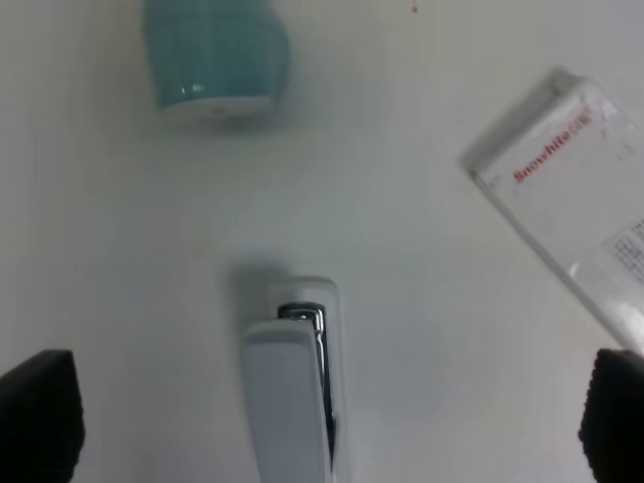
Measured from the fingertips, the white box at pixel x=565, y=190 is 24 cm away.
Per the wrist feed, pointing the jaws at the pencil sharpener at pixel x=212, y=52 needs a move up.
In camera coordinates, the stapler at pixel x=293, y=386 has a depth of 31 cm.
